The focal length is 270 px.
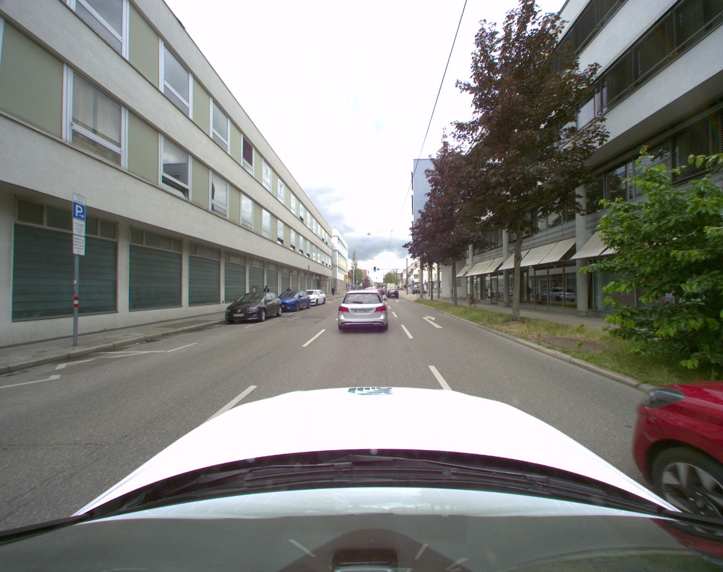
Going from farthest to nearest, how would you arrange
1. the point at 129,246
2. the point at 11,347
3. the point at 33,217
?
1. the point at 129,246
2. the point at 33,217
3. the point at 11,347

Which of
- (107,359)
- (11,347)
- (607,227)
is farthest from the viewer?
(11,347)

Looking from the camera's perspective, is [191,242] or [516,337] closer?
[516,337]

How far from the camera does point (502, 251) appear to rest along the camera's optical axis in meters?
22.3

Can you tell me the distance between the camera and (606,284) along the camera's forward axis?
4769mm

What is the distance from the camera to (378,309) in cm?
909

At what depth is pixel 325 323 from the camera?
12031 mm

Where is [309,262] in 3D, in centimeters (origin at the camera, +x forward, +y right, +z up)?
(3622, -761, 284)

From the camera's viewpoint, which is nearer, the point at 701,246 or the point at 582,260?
the point at 701,246

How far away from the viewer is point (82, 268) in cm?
902

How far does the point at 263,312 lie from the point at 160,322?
173 inches

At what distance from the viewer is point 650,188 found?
12.6 ft

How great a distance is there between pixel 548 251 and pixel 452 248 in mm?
5334

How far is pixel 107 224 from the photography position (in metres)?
10.3

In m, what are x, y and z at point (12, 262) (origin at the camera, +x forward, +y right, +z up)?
(7.29, -9.55, 0.58)

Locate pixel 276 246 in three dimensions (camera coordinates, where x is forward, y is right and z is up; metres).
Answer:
(24.12, -8.06, 3.36)

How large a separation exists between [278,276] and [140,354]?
2090cm

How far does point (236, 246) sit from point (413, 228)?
18.3 meters

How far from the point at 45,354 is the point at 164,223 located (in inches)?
262

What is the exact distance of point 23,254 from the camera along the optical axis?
7.60m

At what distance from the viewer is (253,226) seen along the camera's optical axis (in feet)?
66.2

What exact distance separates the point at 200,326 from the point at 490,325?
1175 centimetres
